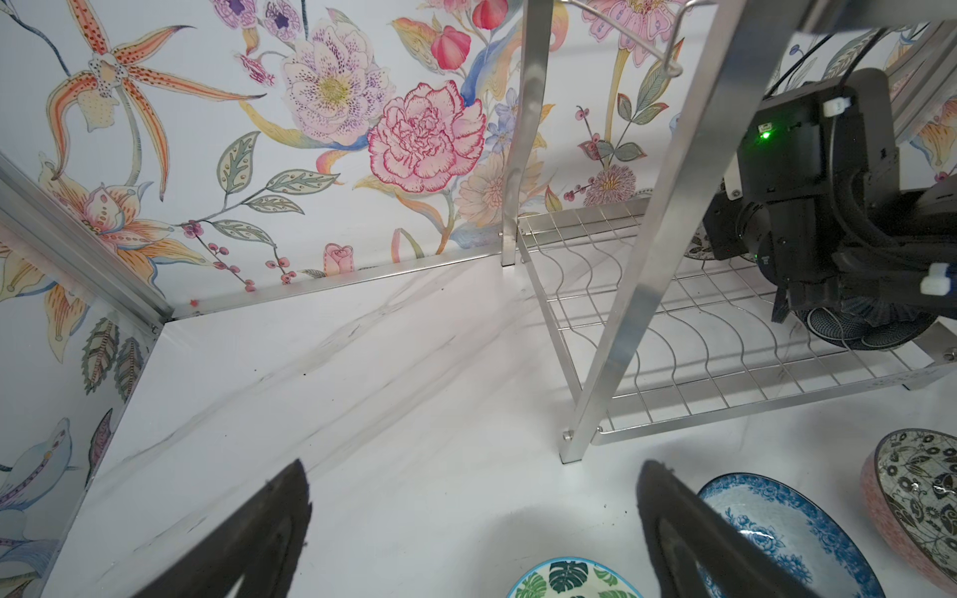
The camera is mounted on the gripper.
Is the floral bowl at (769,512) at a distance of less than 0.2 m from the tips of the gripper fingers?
No.
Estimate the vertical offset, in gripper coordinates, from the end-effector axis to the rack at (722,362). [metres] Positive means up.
-0.157
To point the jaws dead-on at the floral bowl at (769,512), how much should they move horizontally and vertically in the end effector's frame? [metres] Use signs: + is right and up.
+0.243, -0.186
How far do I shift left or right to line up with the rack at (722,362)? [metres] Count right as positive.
+0.293
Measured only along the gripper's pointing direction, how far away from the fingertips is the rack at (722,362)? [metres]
0.249
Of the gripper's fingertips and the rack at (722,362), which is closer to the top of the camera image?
The rack at (722,362).
